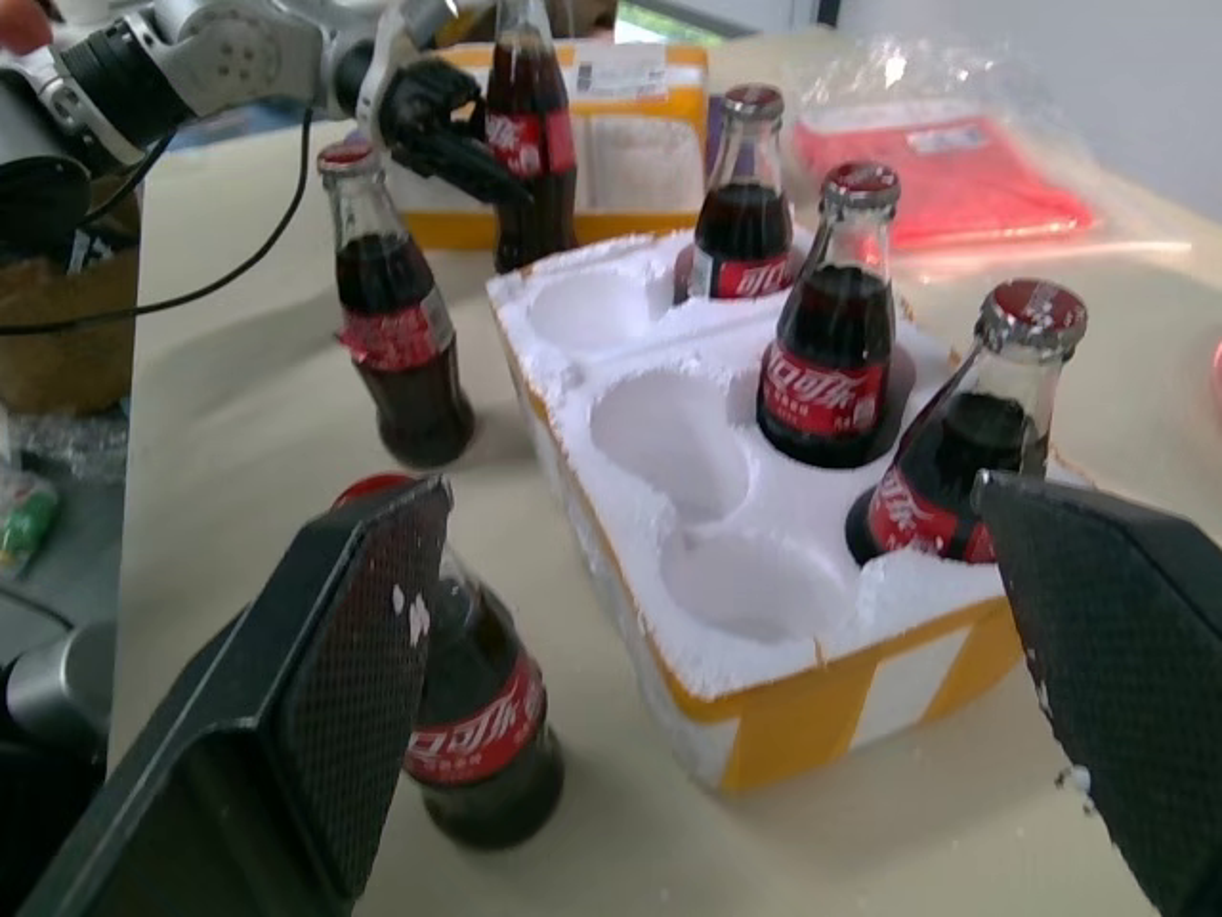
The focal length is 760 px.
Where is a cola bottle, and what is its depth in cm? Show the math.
Position in the image: (990, 415)
Edge pixels: (914, 547), (1075, 296)
Size in pixels = √((1075 − 914)² + (547 − 296)²) = 298 px
Physical size ≈ 9.4 cm
Distance from the camera = focal length × physical size / size in pixels = 760 × 9.4 / 298 = 24.0 cm
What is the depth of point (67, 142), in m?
0.381
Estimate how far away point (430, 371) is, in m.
0.389
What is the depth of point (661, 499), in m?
0.287
